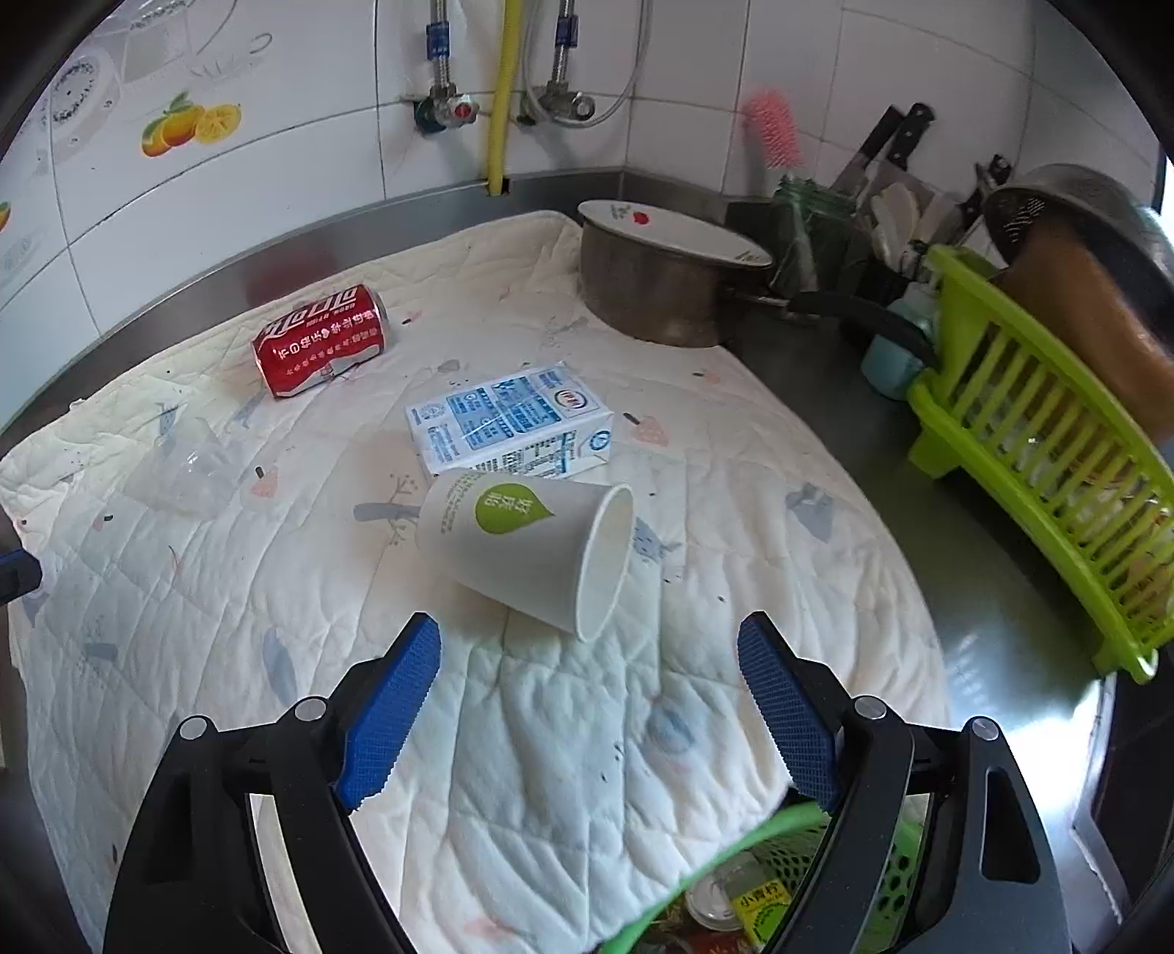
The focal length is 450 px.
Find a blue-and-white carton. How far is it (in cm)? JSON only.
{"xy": [509, 425], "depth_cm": 24.0}
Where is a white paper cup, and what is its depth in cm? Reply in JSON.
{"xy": [535, 551], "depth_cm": 16.7}
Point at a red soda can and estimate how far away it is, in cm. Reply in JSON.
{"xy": [321, 340], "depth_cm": 29.1}
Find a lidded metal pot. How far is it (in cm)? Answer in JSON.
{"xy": [660, 271], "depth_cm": 32.6}
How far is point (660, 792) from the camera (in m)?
0.163
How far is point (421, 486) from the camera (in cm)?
26.4
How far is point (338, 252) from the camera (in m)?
0.340
